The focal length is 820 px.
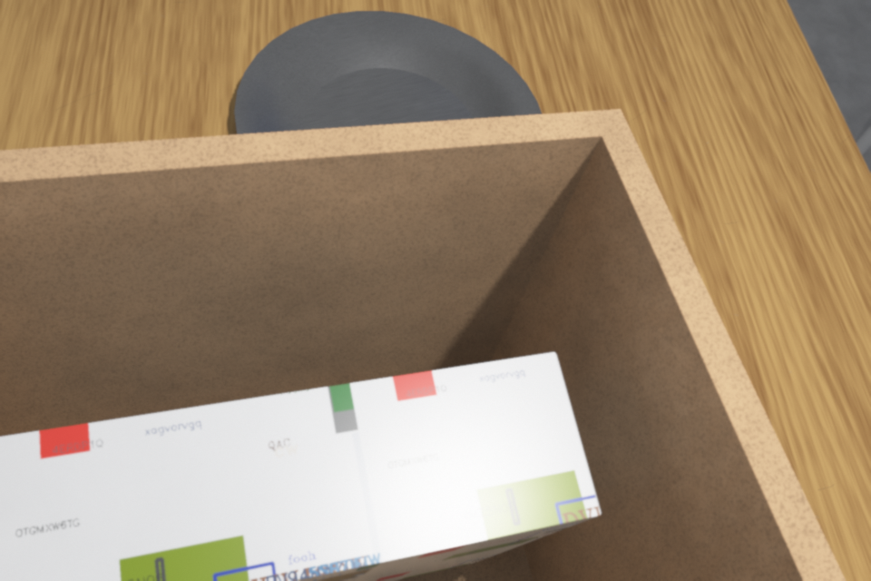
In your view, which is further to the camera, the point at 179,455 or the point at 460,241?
the point at 460,241

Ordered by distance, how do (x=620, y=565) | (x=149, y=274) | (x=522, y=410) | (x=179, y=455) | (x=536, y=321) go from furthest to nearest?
(x=536, y=321)
(x=620, y=565)
(x=149, y=274)
(x=522, y=410)
(x=179, y=455)

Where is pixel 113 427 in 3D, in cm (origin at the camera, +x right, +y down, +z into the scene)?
(-9.9, 4.2, 25.2)

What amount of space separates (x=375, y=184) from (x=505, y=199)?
5.6cm

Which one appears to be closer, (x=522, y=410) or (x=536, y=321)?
(x=522, y=410)

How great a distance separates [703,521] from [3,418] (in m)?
0.303

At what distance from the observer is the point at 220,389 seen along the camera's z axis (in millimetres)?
399

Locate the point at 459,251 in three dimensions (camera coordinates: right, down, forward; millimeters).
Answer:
(10, -17, 343)

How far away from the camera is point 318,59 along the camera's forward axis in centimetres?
59.1

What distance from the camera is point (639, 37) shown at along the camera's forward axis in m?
0.683

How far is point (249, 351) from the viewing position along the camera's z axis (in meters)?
0.373

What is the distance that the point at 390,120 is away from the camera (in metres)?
0.580

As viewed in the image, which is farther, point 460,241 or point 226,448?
point 460,241

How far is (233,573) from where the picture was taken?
0.243 meters

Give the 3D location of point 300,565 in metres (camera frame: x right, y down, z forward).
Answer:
(-0.041, 0.083, 0.247)

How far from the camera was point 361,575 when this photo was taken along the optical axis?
0.297 m

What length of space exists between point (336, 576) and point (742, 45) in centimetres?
60.7

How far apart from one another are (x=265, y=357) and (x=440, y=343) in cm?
8.9

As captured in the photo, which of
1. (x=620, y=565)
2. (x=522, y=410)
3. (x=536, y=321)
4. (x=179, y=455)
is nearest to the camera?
(x=179, y=455)

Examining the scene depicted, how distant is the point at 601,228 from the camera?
0.308 m

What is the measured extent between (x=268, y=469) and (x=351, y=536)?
1.32 inches

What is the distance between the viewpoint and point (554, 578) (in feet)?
1.300

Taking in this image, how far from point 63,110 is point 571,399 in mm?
395
